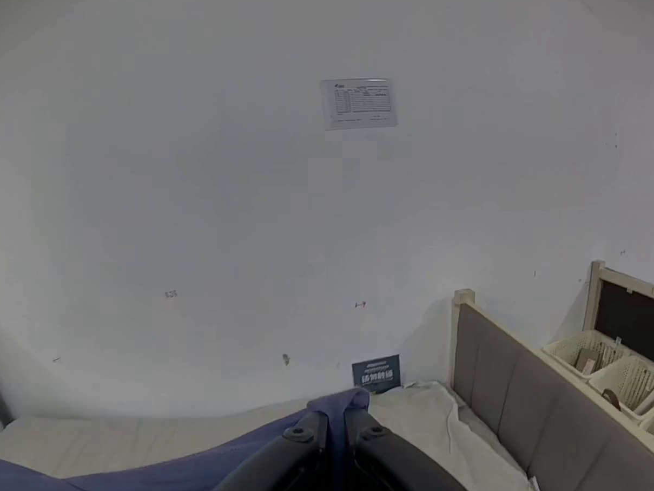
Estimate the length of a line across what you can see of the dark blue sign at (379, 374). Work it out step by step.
Actual size ≈ 17.2 cm
Edge pixels: (353, 380), (399, 371)
Apparent size = √((399 - 353)² + (380 - 371)²) = 47 px
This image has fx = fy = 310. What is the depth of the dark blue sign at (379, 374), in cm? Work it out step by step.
Depth = focal length × actual size / apparent size = 310 × 17.2 / 47 = 113.4 cm
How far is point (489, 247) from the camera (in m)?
1.02
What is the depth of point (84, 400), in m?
0.92
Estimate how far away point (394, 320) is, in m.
1.04
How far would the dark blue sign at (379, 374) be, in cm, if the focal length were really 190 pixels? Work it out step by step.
Depth = focal length × actual size / apparent size = 190 × 17.2 / 47 = 69.5 cm
